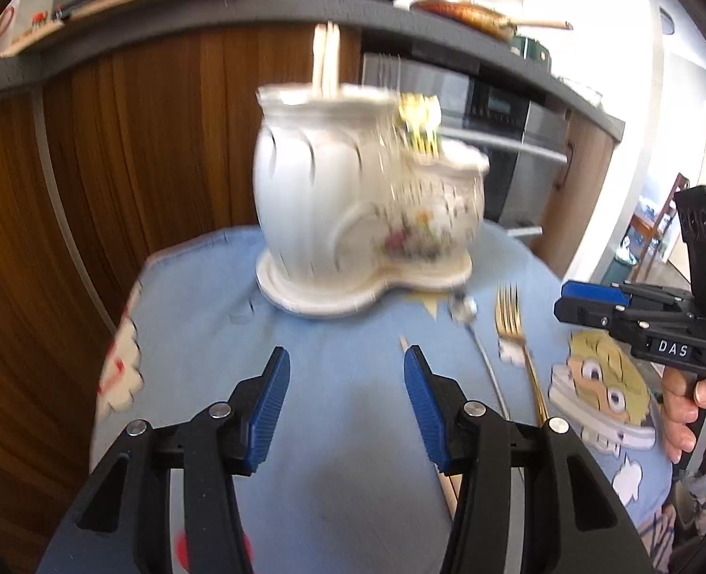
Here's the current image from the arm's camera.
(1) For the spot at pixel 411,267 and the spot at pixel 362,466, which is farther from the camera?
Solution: spot at pixel 411,267
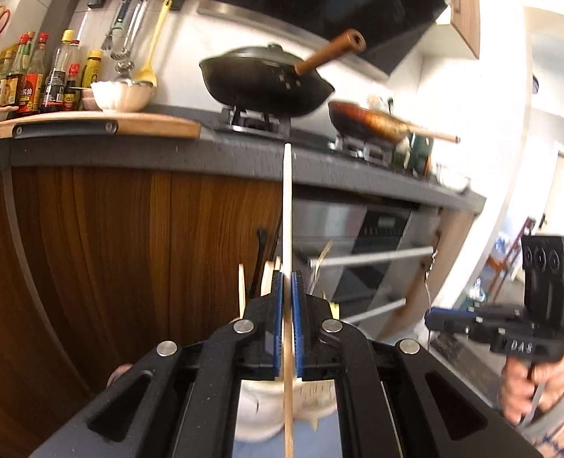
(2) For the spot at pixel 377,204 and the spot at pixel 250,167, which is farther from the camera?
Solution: spot at pixel 377,204
